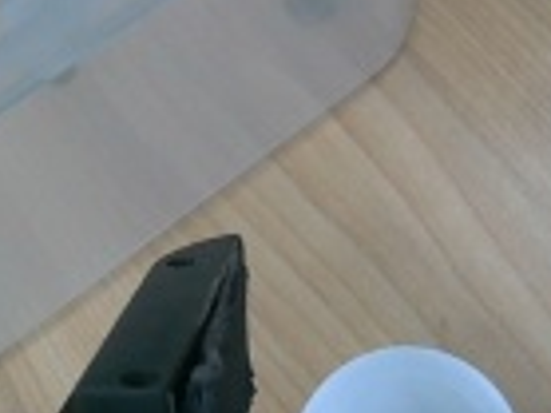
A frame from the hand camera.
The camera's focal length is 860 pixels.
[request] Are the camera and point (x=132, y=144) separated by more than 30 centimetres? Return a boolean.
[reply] False
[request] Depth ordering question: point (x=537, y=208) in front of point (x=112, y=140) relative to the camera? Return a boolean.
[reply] False
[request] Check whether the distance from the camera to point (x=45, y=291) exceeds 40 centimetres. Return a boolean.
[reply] False
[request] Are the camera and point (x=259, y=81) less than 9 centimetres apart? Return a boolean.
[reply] False
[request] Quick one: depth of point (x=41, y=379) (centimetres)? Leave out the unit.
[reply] 21.0
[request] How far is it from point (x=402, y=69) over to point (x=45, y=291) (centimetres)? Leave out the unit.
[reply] 10.3
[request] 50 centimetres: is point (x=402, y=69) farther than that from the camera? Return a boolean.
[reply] False
